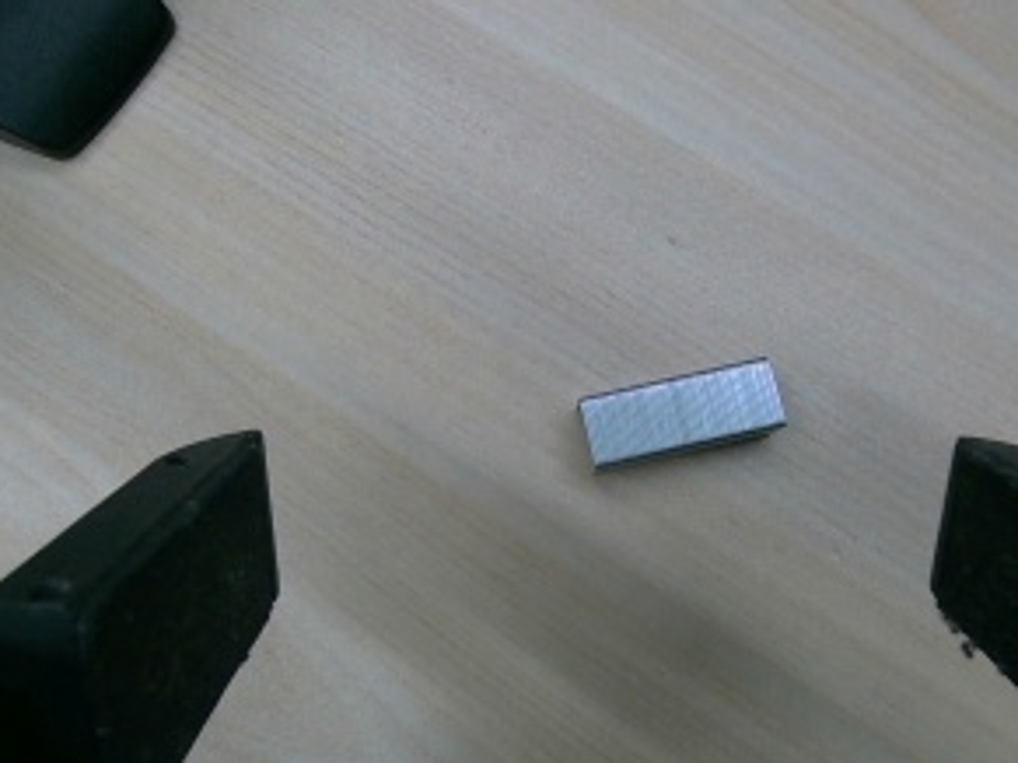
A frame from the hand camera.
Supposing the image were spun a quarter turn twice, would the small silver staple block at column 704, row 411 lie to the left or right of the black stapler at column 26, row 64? left
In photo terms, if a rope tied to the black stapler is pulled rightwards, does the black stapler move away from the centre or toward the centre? toward the centre
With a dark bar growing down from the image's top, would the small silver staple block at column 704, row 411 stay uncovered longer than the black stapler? yes
